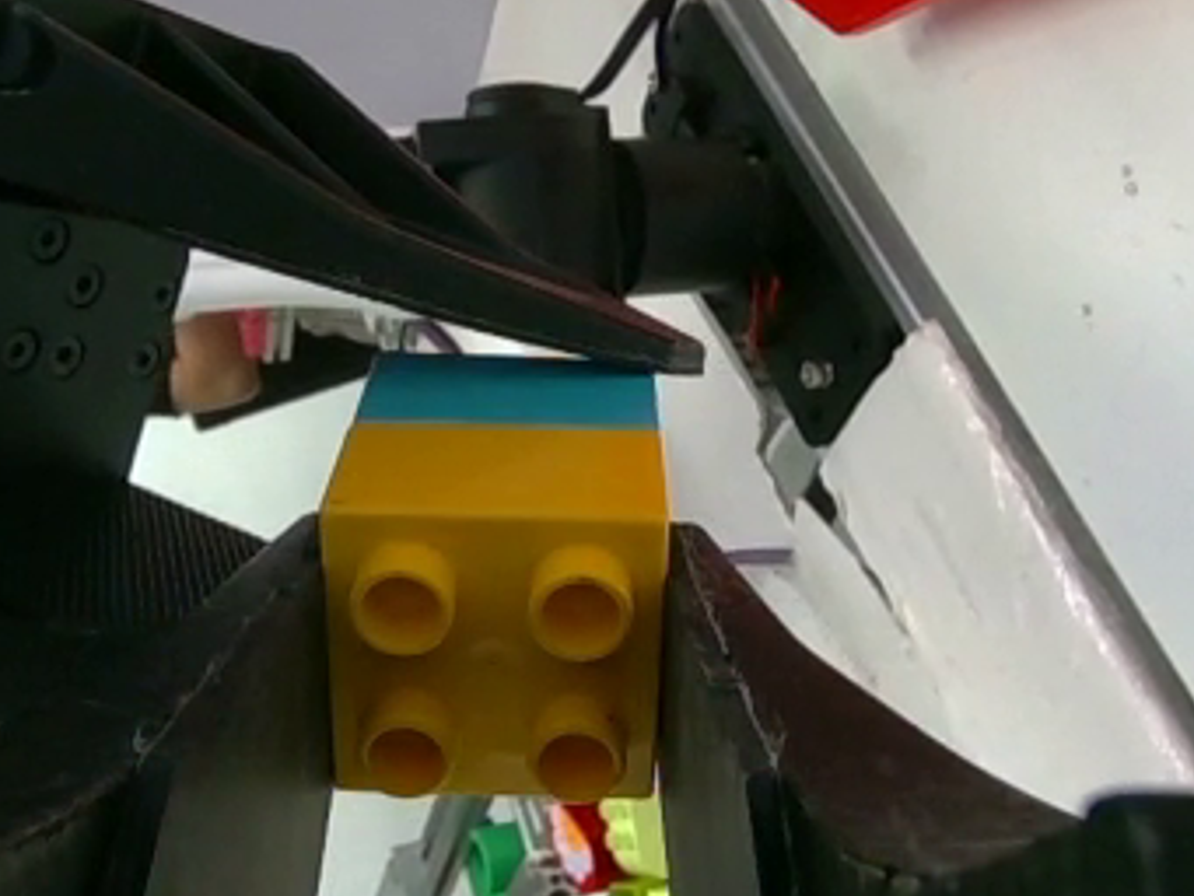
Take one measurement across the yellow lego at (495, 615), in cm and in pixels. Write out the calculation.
Real size ≈ 4.7 cm
Endpoints: (495, 358), (495, 792)
Size in pixels = 792 - 358 = 434 px
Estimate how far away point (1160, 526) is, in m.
0.382
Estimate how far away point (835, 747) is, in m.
0.084
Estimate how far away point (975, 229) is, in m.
0.445
